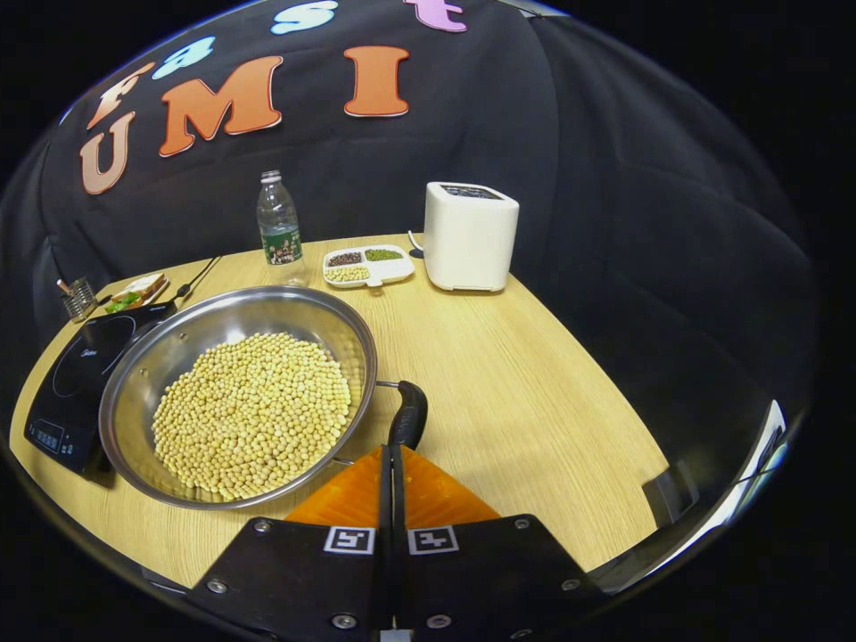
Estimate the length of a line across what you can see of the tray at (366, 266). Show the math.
Actual span: about 15.2 cm
Edge pixels: (322, 271), (411, 263)
Span in pixels = sqrt((411 - 322)^2 + (271 - 263)^2) = 89 px
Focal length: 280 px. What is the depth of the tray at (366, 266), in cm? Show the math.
Distance from the camera = focal length * actual span / span in pixels = 280 * 15.2 / 89 = 47.8 cm
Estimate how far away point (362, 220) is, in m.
0.70
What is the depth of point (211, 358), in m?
0.28
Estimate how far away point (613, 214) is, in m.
0.49
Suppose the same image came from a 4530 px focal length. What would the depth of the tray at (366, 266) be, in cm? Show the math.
Distance from the camera = focal length * actual span / span in pixels = 4530 * 15.2 / 89 = 773.7 cm
